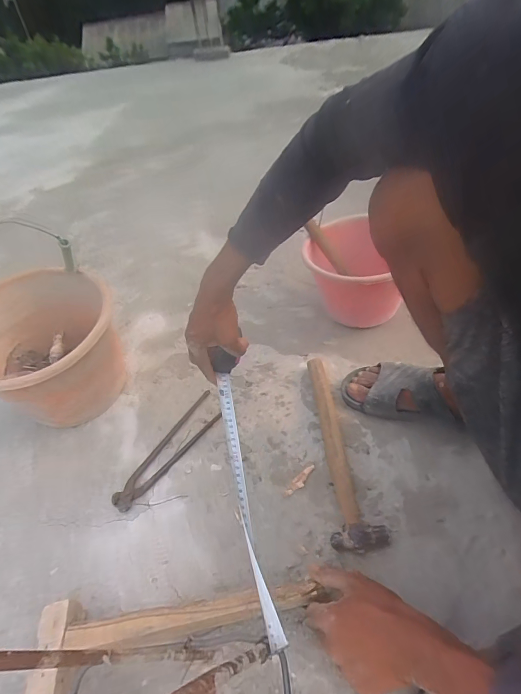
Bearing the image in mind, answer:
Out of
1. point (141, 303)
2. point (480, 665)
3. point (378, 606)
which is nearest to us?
point (480, 665)

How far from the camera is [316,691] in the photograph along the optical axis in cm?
40.5

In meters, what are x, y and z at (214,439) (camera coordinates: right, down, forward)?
(-0.080, 0.162, 0.633)

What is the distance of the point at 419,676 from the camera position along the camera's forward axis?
0.334 meters

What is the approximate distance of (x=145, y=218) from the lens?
1272 mm

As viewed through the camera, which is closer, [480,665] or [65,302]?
[480,665]

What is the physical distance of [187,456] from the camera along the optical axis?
61.2 cm

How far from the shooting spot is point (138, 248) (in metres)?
1.099

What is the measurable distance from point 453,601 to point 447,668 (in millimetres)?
163

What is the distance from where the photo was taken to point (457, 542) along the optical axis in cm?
49.1

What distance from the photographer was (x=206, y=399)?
690mm

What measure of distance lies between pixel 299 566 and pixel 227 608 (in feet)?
0.375

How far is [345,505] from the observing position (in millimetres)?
532

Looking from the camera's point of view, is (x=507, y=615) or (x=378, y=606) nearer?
(x=378, y=606)

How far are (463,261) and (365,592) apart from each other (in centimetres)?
34.8

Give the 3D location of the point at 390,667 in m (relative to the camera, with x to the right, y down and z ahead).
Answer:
(0.125, 0.307, 0.346)

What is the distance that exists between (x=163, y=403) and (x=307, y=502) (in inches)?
12.60

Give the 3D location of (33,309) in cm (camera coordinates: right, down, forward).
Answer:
(-44.2, -7.2, 70.2)

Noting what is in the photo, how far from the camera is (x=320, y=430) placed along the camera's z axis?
62.9 cm

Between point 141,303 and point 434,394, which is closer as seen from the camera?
point 434,394

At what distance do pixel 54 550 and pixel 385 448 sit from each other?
52.8cm

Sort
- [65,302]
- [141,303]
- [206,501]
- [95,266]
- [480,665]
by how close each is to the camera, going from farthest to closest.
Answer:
[95,266]
[141,303]
[65,302]
[206,501]
[480,665]

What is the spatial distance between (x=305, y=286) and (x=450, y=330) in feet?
1.931
